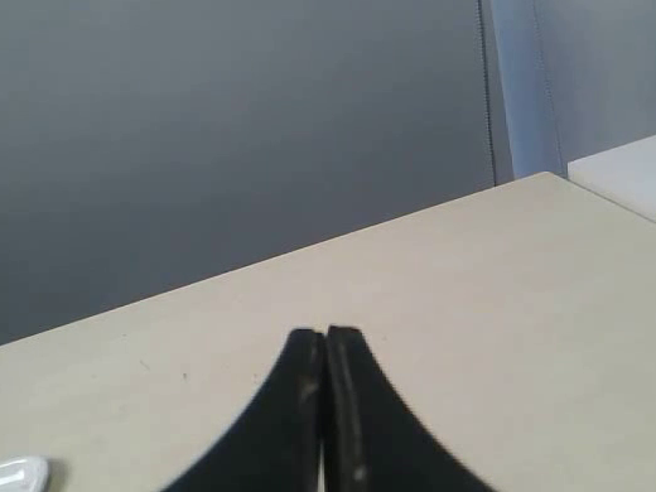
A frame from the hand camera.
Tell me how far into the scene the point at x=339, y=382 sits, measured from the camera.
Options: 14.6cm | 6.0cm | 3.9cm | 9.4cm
9.4cm

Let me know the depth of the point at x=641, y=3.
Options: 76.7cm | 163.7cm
76.7cm

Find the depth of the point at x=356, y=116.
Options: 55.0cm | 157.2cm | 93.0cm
93.0cm

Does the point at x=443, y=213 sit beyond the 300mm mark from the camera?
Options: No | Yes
Yes

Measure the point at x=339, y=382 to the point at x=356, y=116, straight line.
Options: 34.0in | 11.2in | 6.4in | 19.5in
34.0in

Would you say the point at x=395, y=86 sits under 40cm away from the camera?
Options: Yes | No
No

